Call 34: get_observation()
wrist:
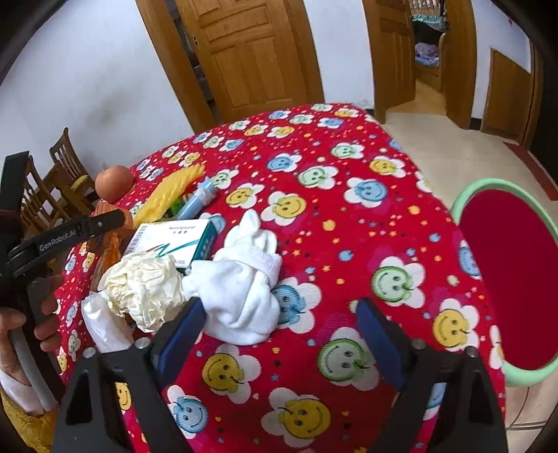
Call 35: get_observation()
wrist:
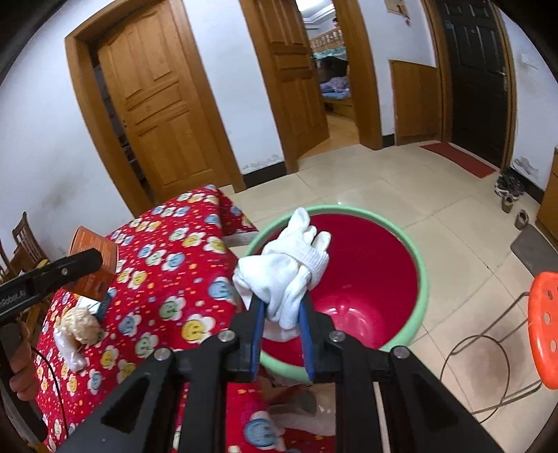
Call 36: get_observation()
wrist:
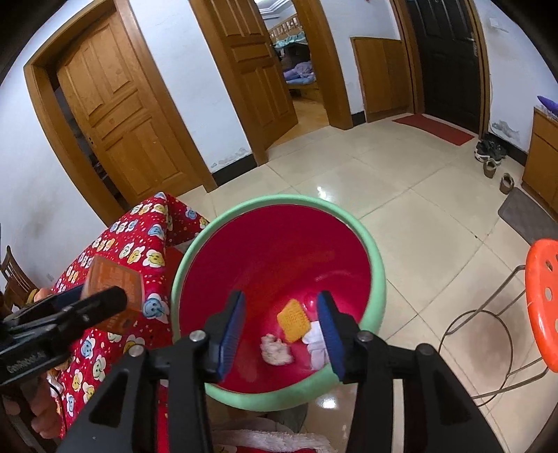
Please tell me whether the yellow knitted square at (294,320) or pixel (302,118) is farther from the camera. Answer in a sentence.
Pixel (302,118) lies farther out.

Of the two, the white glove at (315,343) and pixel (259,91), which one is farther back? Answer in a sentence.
Pixel (259,91) is deeper.

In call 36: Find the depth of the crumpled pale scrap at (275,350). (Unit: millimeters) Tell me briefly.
Approximately 328 mm.

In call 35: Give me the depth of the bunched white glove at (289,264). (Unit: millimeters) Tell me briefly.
116 mm, roughly.

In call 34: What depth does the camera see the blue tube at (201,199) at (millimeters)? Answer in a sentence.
It's about 193 mm away.

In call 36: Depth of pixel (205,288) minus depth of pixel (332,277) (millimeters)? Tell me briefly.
Something like -61 mm.

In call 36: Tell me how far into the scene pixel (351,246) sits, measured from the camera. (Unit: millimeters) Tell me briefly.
Depth: 234 mm.

